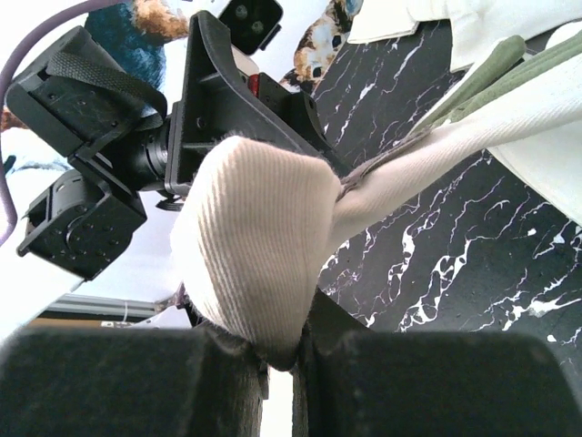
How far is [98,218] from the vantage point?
0.258 meters

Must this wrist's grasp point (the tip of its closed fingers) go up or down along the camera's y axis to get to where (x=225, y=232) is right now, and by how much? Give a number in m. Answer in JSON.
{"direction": "up", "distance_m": 0.017}

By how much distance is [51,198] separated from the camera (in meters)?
0.273

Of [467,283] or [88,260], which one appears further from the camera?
[467,283]

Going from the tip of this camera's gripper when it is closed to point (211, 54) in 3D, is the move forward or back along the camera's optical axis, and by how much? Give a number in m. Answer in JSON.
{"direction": "forward", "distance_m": 0.032}

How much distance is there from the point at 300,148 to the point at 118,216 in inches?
6.57

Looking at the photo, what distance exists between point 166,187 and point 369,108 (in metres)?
0.385

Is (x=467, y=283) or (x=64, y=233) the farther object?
(x=467, y=283)

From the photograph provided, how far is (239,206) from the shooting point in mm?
75

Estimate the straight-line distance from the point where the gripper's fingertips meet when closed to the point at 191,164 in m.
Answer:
0.080

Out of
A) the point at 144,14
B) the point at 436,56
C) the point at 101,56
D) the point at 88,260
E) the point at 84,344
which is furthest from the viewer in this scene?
the point at 144,14

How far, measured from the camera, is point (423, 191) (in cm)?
40.6

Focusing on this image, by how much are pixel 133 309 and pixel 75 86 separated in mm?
622

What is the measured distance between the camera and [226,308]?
2.94 inches

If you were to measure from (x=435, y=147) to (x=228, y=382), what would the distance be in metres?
0.126

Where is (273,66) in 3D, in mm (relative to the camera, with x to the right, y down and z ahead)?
(-32, -271, 617)

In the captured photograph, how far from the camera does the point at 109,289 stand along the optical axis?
2.312 ft

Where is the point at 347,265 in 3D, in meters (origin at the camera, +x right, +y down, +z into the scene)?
(0.072, 0.055, 0.461)

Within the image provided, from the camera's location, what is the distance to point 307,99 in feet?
0.910

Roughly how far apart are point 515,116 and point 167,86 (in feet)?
1.761

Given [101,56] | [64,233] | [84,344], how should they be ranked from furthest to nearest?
1. [64,233]
2. [101,56]
3. [84,344]

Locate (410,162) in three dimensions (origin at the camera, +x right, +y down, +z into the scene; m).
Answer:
(0.046, -0.023, 0.138)

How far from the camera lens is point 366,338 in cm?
3.3

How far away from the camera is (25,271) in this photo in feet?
0.856

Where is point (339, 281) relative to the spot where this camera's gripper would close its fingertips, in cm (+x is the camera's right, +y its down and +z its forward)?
(6.5, 5.7, 31.5)
